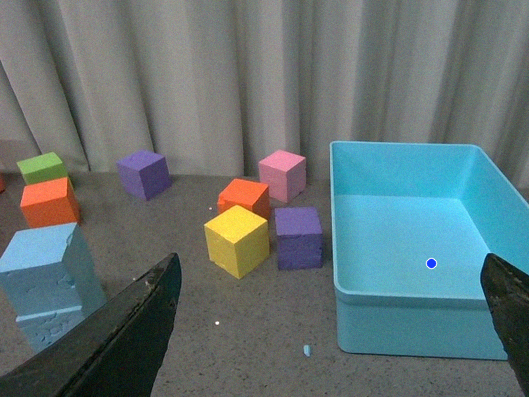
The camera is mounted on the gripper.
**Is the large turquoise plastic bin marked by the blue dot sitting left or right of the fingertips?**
right

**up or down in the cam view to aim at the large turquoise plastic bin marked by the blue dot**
down

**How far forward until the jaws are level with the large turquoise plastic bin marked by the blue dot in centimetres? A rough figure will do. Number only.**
30

